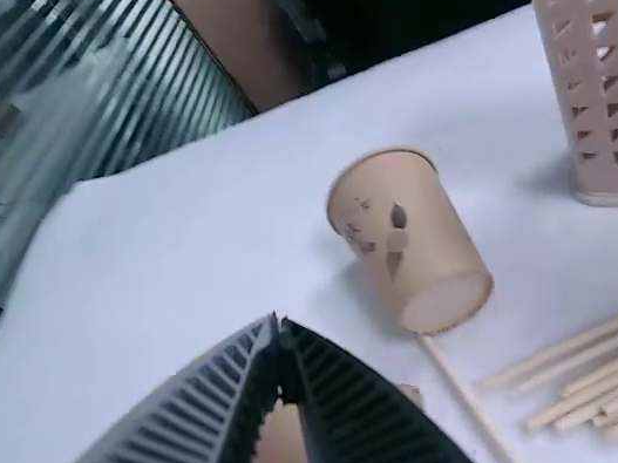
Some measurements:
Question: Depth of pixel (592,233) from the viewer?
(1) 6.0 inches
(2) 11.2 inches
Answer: (2)

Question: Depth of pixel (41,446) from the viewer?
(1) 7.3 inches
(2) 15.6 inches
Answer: (2)

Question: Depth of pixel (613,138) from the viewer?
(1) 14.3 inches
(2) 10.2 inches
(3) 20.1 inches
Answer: (2)

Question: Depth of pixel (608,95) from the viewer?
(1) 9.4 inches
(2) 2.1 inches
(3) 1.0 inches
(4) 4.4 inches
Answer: (1)

